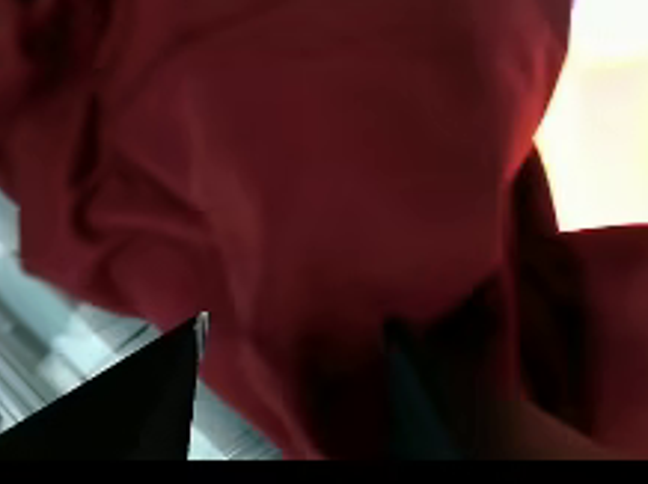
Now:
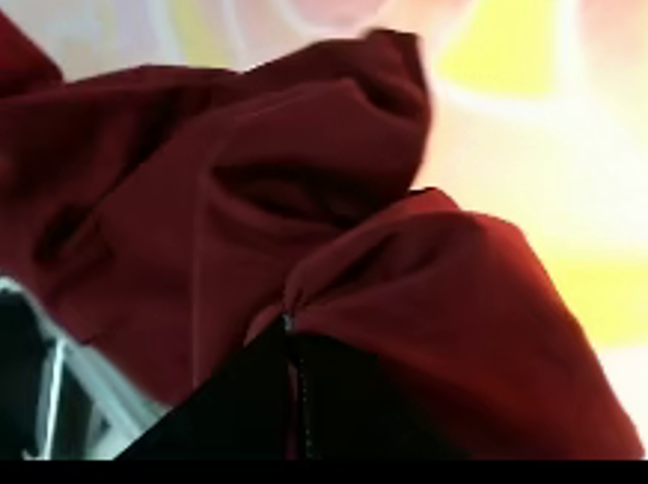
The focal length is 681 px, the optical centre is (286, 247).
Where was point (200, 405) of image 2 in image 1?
on the gripper
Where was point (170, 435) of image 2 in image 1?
on the gripper
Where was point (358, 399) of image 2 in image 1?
on the gripper
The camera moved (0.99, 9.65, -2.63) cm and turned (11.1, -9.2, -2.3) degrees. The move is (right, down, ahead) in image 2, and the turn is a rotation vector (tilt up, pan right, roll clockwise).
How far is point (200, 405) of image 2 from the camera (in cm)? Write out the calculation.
Same point in image 1: it moves with the camera, so can't triangulate
Depth ≈ 13.8 cm
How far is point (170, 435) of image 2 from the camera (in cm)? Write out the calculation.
Same point in image 1: it moves with the camera, so can't triangulate
Depth ≈ 12.8 cm
